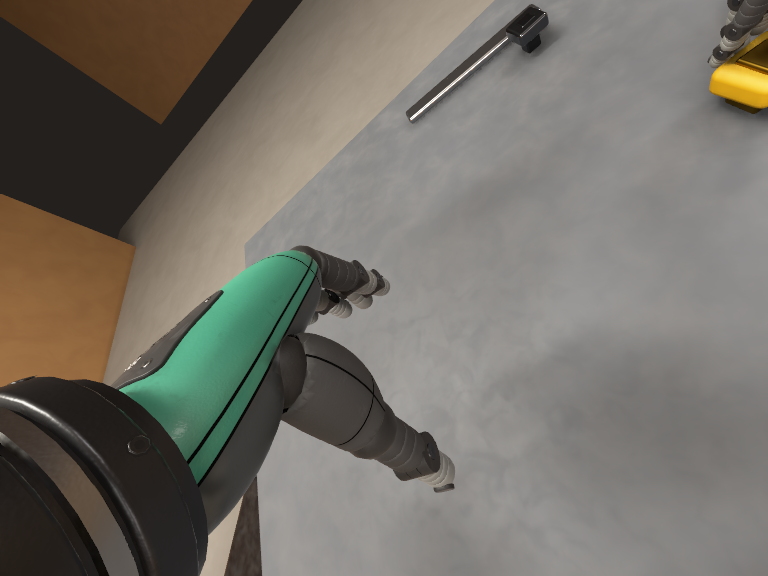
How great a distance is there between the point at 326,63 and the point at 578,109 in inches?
137.55

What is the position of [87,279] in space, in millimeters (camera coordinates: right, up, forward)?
(-3845, 110, 4117)

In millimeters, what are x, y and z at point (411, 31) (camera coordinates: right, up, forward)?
(209, 1947, 2410)

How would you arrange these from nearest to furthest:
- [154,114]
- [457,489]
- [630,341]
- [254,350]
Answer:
[254,350] → [630,341] → [457,489] → [154,114]

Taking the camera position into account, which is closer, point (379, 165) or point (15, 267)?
point (379, 165)

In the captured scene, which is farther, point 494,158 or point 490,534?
point 494,158

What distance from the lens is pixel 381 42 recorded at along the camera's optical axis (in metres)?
2.632

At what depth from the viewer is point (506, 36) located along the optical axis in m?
0.527

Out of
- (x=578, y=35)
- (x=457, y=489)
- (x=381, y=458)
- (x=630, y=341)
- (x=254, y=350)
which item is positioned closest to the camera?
(x=254, y=350)

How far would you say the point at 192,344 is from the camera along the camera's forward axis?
0.081 metres

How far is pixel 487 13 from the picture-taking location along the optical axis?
1.969 feet

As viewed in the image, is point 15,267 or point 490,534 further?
point 15,267

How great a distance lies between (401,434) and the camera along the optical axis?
0.414 ft

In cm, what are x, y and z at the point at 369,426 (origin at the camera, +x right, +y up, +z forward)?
(-0.5, -4.8, 11.0)

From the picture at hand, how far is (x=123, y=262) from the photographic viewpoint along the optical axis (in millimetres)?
4647

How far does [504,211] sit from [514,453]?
0.290 meters

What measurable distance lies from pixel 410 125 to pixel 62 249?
5.448m

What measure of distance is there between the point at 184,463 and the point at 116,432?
1.4 centimetres

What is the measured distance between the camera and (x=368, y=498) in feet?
1.282

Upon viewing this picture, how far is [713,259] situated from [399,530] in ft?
1.355

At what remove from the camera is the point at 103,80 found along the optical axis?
7.122 m

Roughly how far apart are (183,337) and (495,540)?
352mm

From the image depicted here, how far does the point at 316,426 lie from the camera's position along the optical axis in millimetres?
99
